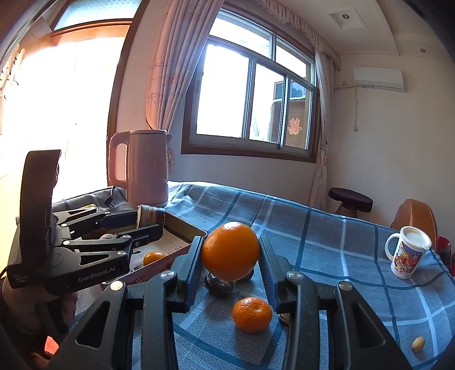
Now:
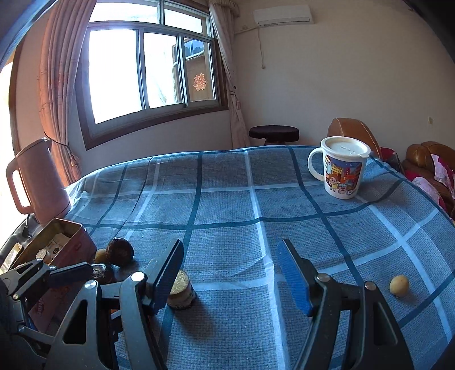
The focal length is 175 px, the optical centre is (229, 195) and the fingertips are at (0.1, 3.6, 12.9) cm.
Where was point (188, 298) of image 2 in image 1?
[291, 319]
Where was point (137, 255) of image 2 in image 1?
[254, 276]
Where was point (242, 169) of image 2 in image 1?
[339, 234]
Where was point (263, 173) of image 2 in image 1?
[352, 242]
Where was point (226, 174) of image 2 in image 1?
[326, 234]
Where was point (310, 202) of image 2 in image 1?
[379, 274]
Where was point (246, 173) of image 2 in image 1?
[340, 238]
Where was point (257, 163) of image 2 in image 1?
[350, 233]
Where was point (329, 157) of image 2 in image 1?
[403, 243]
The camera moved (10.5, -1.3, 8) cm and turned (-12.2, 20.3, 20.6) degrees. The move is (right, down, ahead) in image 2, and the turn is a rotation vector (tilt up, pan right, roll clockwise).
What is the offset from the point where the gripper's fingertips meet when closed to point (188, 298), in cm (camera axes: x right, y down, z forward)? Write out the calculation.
Same point in image 1: (291, 319)
Lens distortion: too large to triangulate
Depth ≈ 14.5 cm
Right of the camera ≈ -3.9 cm
Down from the camera ≈ 10.0 cm
From the fingertips = (right, down, depth) − fingertips = (-3.9, 10.0, 14.5) − (0.1, 3.6, 12.9) = (-4.0, 6.4, 1.6) cm
Between the fingers? no
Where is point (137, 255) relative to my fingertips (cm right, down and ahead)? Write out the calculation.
Same point in image 1: (254, 276)
Lens distortion: too large to triangulate
Depth ≈ 21.1 cm
Right of the camera ≈ -12.9 cm
Down from the camera ≈ 8.3 cm
From the fingertips = (right, down, depth) − fingertips = (-12.9, 8.3, 21.1) − (0.1, 3.6, 12.9) = (-13.0, 4.7, 8.2) cm
Between the fingers? no
